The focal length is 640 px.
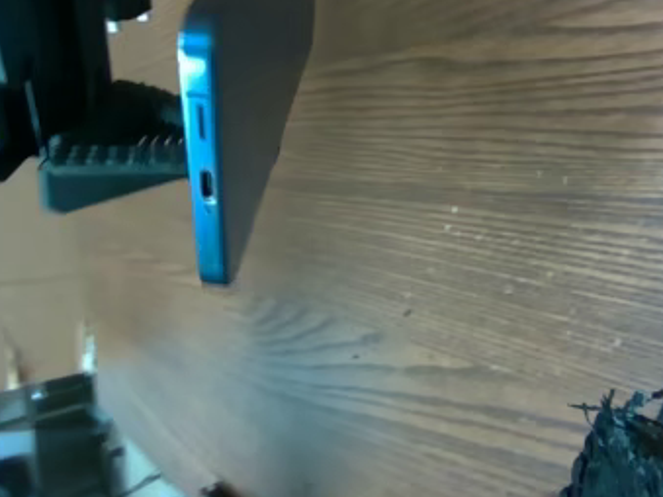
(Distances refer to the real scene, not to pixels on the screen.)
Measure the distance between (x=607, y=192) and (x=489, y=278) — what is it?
7.4 cm

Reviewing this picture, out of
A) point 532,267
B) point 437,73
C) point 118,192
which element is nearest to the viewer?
point 118,192

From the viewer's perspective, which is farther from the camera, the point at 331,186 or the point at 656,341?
the point at 331,186

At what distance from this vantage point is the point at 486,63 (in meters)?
0.303

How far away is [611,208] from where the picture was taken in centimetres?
26.7

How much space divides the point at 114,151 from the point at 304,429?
322 mm

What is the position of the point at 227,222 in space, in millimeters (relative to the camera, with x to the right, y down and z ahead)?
(-25, -6, 148)

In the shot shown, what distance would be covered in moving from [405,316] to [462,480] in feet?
0.301

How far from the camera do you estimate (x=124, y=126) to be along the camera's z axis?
22.0 centimetres

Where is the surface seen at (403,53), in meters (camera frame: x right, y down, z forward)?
(0.039, -0.106, 0.343)

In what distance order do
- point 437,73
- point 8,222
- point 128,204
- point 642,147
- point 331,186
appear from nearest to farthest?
point 642,147 → point 437,73 → point 331,186 → point 128,204 → point 8,222

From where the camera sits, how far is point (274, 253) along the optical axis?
47.4 cm

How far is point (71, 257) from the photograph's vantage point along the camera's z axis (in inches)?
35.87

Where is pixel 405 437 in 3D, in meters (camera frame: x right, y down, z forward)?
(0.043, 0.111, 0.387)

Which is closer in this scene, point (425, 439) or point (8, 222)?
point (425, 439)

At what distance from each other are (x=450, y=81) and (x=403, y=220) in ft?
0.269

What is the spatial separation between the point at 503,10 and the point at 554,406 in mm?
182

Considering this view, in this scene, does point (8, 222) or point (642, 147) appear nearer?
point (642, 147)

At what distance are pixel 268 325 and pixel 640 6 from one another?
13.19 inches

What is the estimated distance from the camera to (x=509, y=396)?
1.057ft

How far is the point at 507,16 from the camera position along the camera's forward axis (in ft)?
0.952

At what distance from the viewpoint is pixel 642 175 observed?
255 millimetres

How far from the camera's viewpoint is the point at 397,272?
371mm
